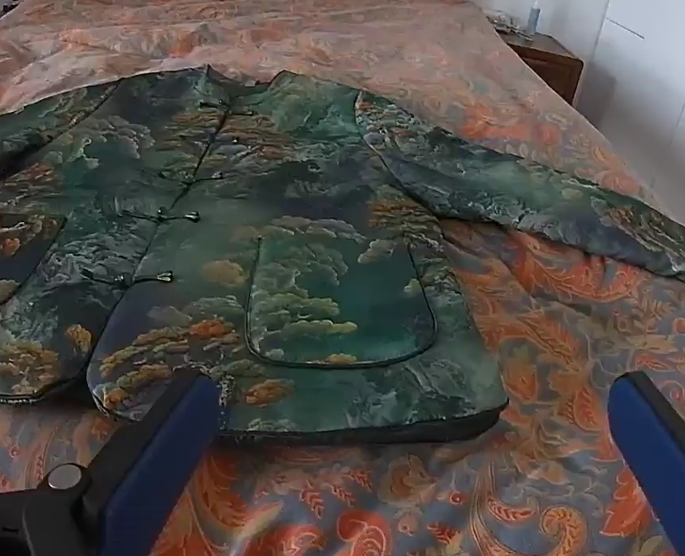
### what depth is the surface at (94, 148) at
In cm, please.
I'd say 55.4cm.

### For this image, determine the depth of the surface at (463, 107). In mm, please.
That's 776mm.

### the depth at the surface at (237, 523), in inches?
I'd estimate 11.1in.

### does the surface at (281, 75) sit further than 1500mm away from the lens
No.

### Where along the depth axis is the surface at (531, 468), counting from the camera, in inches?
It's about 11.8in away.

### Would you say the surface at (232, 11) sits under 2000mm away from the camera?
Yes.

